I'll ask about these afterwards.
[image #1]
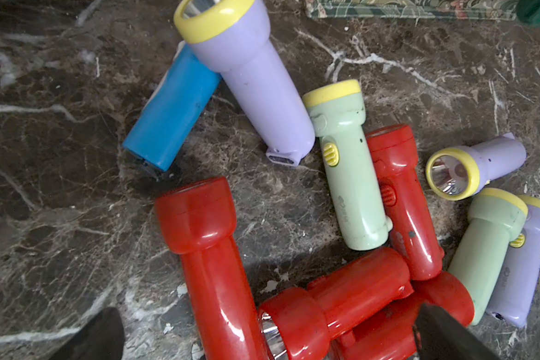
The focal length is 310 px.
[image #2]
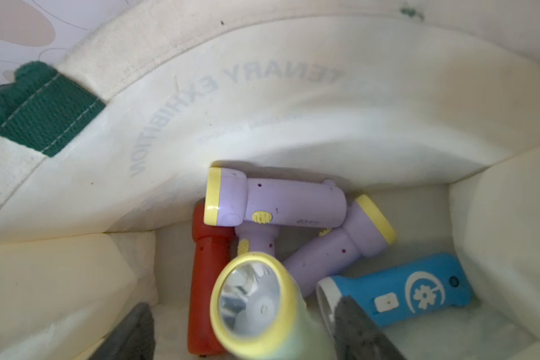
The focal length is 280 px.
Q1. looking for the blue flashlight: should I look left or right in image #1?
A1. left

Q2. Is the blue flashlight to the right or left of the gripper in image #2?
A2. right

